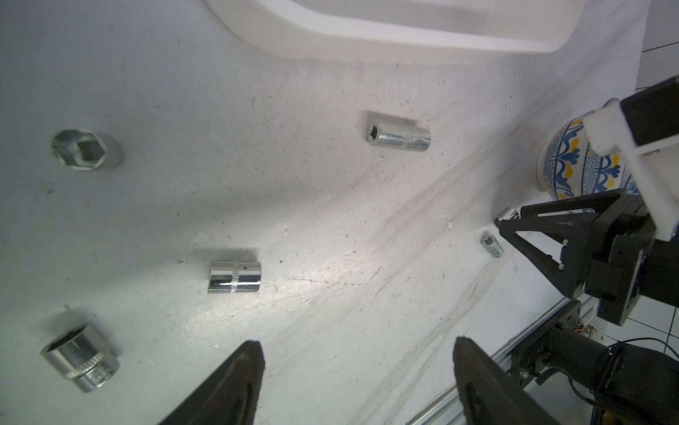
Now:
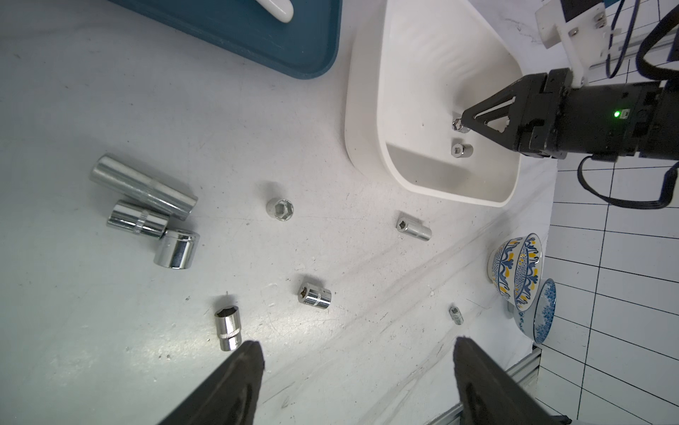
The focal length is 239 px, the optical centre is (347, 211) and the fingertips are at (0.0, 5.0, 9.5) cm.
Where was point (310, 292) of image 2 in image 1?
[212, 277]
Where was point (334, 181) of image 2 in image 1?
[213, 80]
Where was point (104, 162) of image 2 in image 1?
out of view
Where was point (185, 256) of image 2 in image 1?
out of view
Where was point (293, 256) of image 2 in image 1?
[177, 226]
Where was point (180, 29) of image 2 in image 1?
out of view
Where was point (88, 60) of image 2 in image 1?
out of view
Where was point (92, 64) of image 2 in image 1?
out of view
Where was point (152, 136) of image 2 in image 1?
out of view
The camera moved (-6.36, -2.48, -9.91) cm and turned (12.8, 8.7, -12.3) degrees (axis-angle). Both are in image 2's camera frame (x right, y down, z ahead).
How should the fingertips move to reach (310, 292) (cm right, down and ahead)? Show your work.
In image 1: (212, 277)
Lens distortion: small
Corrected for the turn = (212, 277) rotated by (-12.8, -8.7, 12.3) degrees = (124, 308)
Shift in x = 124 - 310 = -186 px
Pixels from centre = 124 - 347 = -223 px
Depth = (focal length * move right - pixels from centre * move ahead) / shift = (239 * (-6.36) - (-223) * (-9.91)) / (-186) = (-1520.04 - 2209.93) / (-186) = -3729.97 / (-186) = 20.1 cm
Right of the camera ~ -3.2 cm
Down from the camera ~ 6.3 cm
Offset = (right, down, depth) - fingertips = (-3.2, 6.3, 20.1) - (0.0, 5.0, 9.5) = (-3.2, 1.3, 10.6) cm
Between the fingers? no
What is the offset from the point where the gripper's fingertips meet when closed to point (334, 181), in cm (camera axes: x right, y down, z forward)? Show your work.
In image 1: (213, 80)
Lens distortion: small
Corrected for the turn = (213, 80) rotated by (-12.8, -8.7, 12.3) degrees = (205, 107)
Shift in x = 205 - 334 = -129 px
Pixels from centre = 205 - 347 = -142 px
Depth = (focal length * move right - pixels from centre * move ahead) / shift = (239 * (-6.36) - (-142) * (-9.91)) / (-129) = (-1520.04 - 1407.22) / (-129) = -2927.26 / (-129) = 22.7 cm
Right of the camera ~ -1.3 cm
Down from the camera ~ -2.7 cm
Offset = (right, down, depth) - fingertips = (-1.3, -2.7, 22.7) - (0.0, 5.0, 9.5) = (-1.3, -7.7, 13.2) cm
Between the fingers? no
